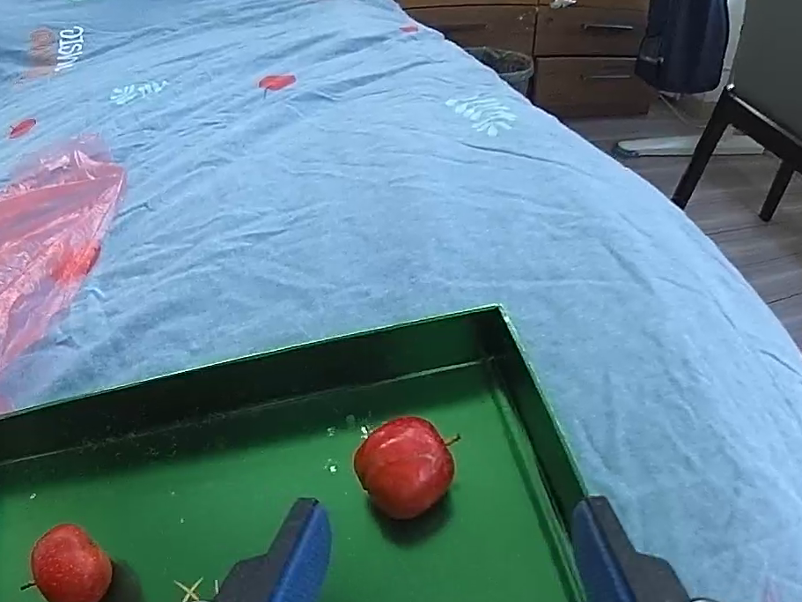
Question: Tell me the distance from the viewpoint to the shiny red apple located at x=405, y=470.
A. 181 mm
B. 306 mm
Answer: A

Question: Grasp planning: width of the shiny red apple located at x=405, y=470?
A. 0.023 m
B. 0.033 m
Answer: B

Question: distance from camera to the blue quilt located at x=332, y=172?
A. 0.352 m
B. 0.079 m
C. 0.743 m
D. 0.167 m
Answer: A

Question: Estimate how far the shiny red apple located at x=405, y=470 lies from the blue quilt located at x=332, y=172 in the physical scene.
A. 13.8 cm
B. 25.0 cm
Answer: B

